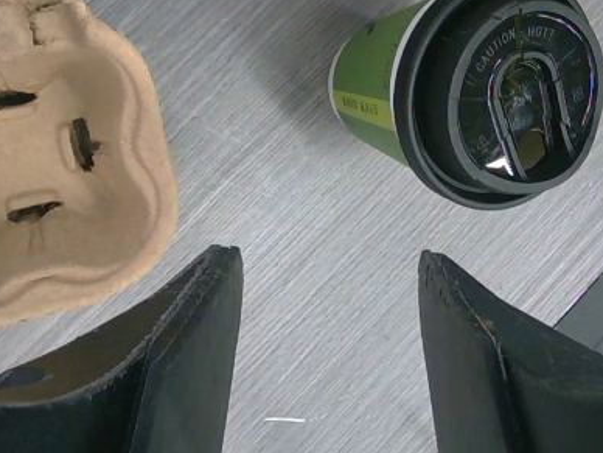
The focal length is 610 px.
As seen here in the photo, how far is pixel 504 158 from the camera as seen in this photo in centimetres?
21.6

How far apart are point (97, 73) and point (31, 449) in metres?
0.20

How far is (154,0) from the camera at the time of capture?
281mm

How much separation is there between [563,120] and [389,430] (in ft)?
0.77

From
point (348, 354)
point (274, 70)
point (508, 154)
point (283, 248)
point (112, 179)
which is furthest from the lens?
point (348, 354)

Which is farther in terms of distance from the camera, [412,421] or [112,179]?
[412,421]

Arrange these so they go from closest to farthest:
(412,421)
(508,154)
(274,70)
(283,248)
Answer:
(508,154) → (274,70) → (283,248) → (412,421)

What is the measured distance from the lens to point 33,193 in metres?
0.25

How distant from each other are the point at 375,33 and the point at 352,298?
0.508ft

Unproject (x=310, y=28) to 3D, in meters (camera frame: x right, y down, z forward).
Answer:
(0.004, -0.101, 0.306)

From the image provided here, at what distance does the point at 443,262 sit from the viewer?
0.13 metres

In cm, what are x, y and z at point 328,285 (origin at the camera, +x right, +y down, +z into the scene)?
(1.6, 3.3, 34.4)

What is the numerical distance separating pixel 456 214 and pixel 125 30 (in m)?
0.21

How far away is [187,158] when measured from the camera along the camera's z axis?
0.995 feet

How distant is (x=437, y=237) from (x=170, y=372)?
28.7 centimetres

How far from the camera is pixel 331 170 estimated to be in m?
0.33

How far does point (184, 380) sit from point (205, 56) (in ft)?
0.74

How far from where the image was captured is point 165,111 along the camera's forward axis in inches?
11.59

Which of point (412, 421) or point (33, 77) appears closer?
point (33, 77)

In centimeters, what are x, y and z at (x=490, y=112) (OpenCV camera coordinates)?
(6.6, -4.0, 20.9)

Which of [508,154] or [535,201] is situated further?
[535,201]

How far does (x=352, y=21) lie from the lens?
0.31 metres

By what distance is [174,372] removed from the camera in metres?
0.09
